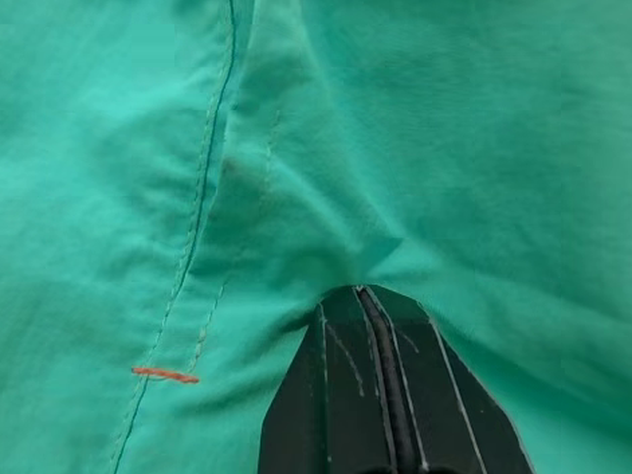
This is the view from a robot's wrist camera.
* **viewer distance to the surface at (215, 67):** 0.096 m
* **the surface at (215, 26) vs the surface at (121, 447) nearer:** The surface at (121, 447)
* **measured depth of the surface at (255, 226):** 0.090 m
* **the surface at (358, 133) ↔ the surface at (215, 26) distance:** 0.033 m
* **lens-to-surface at (144, 305) distance:** 0.087 m
* **the surface at (358, 133) z-depth:** 0.095 m
* **3D distance between the surface at (121, 447) and the surface at (144, 305):** 0.023 m
* **the surface at (255, 226) to the surface at (160, 277) straight line:** 0.018 m
